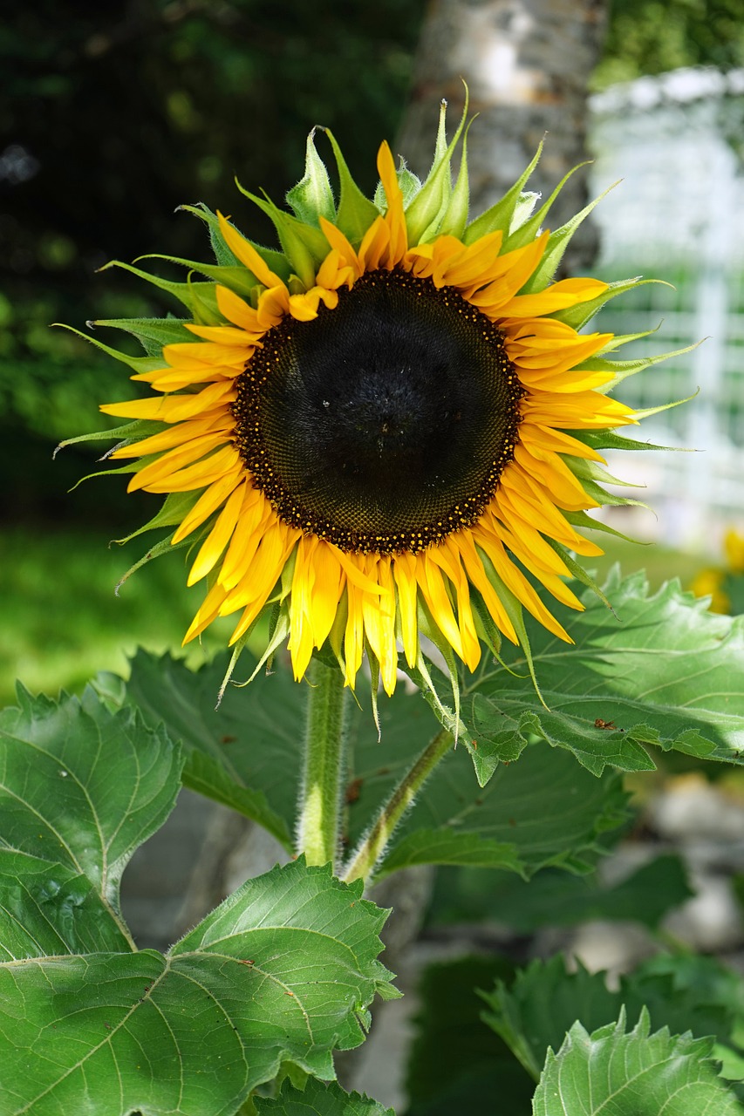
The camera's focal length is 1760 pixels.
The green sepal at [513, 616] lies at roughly 59.8 centimetres from the camera.
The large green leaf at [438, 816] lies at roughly 70.5 centimetres from the camera.
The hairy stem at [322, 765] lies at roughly 60.7 centimetres from the camera.
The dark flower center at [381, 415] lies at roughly 58.4 centimetres from the camera.
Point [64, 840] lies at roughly 60.1 centimetres from the camera.
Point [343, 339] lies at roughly 57.8 centimetres from the camera.
